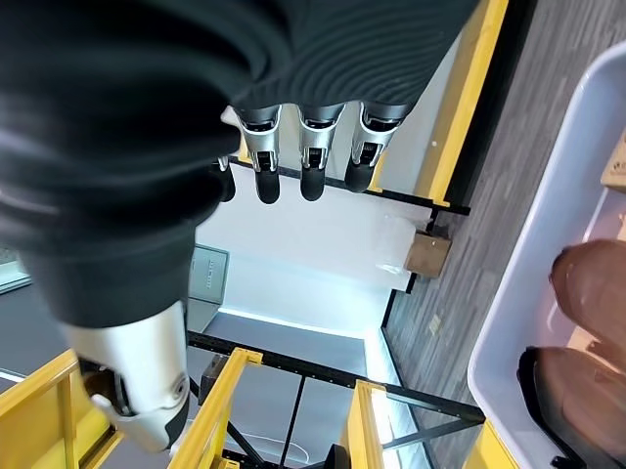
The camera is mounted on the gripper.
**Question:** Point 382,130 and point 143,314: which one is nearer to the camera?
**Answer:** point 143,314

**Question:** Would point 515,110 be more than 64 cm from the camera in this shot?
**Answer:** yes

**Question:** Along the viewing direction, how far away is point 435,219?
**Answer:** 179.6 cm

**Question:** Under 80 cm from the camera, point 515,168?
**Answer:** no

